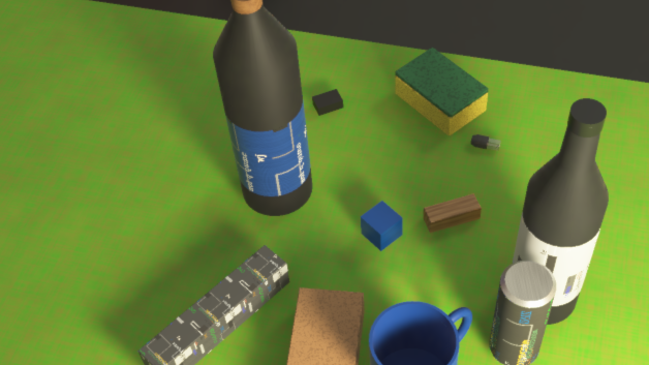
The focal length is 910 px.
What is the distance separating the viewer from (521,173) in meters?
1.12

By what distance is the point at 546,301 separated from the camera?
85.7 centimetres

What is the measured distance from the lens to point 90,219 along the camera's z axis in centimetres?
111.5

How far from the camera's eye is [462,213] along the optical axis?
106.0 cm

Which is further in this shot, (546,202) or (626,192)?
(626,192)

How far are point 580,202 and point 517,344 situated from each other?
17.3 centimetres

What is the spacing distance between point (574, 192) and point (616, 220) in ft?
0.89

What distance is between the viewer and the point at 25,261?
3.550 ft

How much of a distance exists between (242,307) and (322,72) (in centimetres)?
39.4

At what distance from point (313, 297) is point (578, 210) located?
0.991 ft

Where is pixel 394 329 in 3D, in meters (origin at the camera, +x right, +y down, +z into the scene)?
(0.072, 0.152, 0.935)

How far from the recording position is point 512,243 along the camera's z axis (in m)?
1.06

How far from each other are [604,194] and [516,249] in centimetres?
12.8

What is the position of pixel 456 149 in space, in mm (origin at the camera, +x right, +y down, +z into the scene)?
(166, -42, 1149)

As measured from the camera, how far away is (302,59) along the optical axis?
126.5 cm

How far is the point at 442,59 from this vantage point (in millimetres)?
1191

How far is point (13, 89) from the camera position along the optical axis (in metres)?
1.26

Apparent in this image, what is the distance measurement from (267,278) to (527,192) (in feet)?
0.99

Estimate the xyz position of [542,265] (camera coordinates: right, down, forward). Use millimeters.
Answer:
(211, 80, 881)
